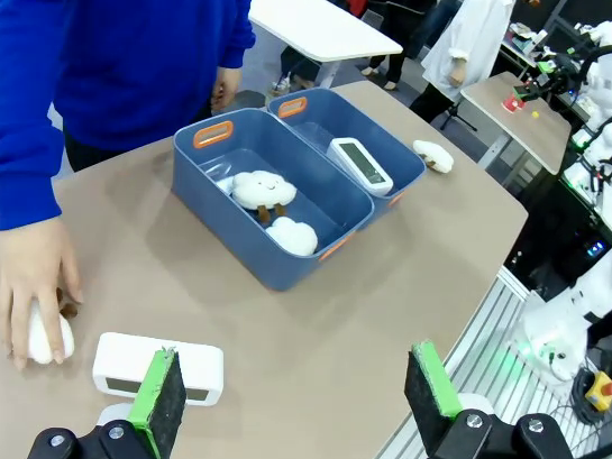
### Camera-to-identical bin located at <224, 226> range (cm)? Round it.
55 cm

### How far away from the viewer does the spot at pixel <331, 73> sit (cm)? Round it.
149 cm

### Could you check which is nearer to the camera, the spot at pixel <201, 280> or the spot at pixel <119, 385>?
the spot at pixel <119, 385>

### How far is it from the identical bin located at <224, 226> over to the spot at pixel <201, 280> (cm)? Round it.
8 cm

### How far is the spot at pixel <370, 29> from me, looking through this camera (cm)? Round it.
155 cm

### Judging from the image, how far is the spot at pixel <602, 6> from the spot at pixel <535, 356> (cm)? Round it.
413 cm

